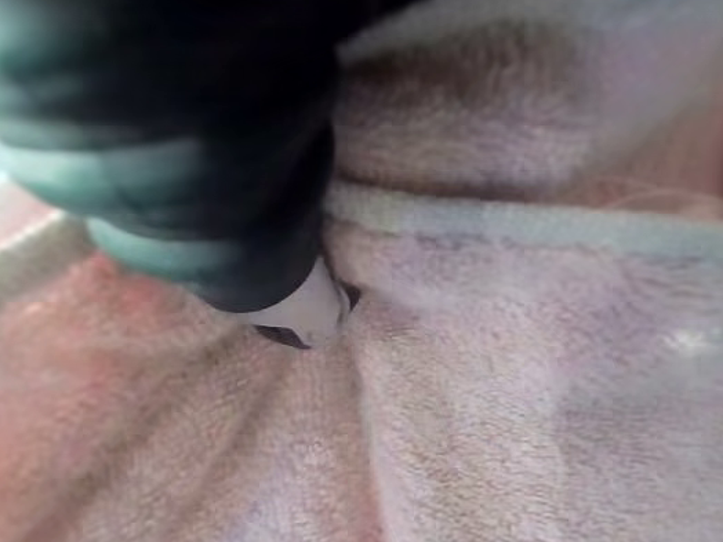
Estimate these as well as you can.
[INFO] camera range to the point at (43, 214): 98 millimeters
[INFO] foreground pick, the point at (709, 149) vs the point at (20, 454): the point at (20, 454)
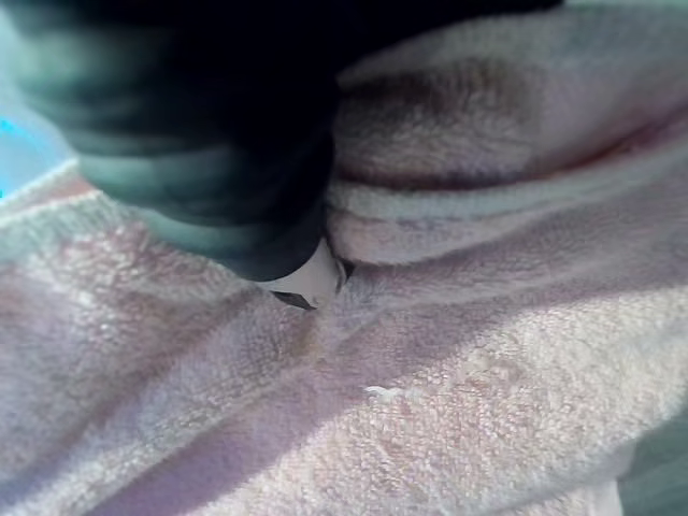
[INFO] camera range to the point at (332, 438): 127 millimeters
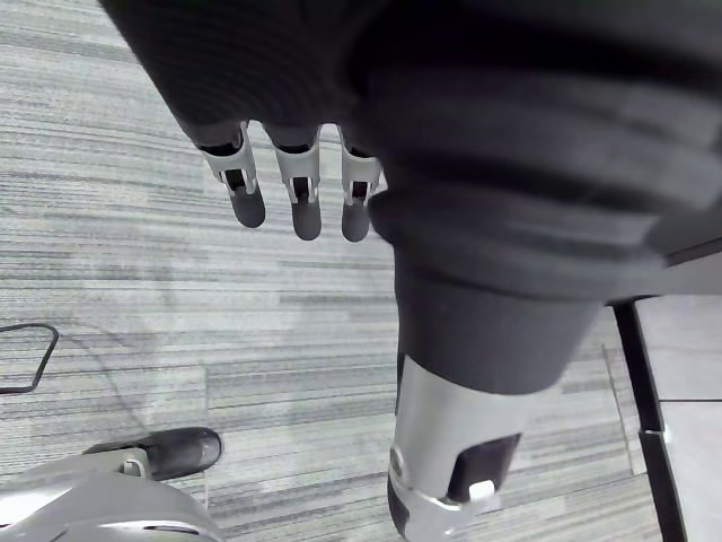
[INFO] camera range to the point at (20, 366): 487 millimeters
